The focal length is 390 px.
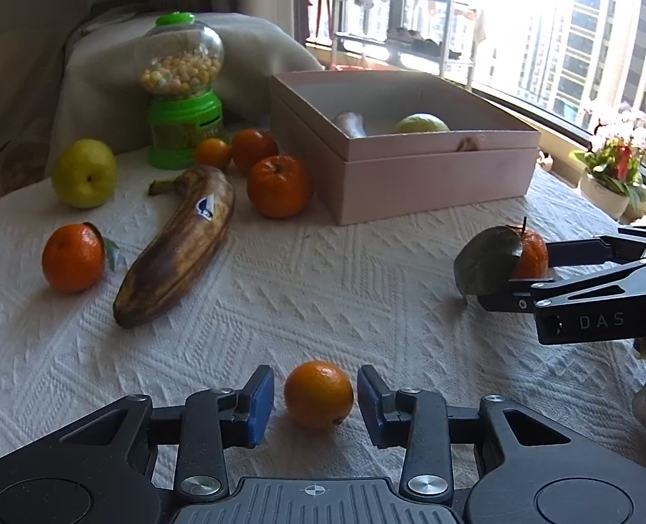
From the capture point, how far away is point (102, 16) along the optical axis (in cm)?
60.1

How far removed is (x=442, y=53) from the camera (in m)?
1.734

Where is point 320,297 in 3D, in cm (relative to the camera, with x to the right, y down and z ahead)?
(-0.2, 2.0, 22.1)

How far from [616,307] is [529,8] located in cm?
237.3

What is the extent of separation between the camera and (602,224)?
0.313m

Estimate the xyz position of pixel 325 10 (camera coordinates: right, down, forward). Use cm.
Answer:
(3.6, -211.2, 274.2)

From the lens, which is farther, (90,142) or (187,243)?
(90,142)

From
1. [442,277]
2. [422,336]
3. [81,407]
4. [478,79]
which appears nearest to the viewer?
[81,407]

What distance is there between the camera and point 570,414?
161mm

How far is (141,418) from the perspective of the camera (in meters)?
0.076

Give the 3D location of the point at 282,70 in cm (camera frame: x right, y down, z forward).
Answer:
(-4.2, -20.6, 37.7)

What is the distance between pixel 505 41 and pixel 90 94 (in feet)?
7.564

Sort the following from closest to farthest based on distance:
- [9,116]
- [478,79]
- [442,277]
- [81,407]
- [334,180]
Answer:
[81,407], [442,277], [334,180], [9,116], [478,79]

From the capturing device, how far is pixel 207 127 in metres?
0.337

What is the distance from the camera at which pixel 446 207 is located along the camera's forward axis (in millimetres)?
303

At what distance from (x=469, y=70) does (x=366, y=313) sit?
220.1 cm

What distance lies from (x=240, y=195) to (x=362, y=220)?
10.0 centimetres

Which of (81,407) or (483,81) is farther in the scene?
(483,81)

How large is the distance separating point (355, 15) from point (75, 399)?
298.9 centimetres

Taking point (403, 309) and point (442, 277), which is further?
point (442, 277)

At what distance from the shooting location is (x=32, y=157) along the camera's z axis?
36.2cm

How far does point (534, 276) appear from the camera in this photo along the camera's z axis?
0.213m

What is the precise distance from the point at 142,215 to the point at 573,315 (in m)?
0.292
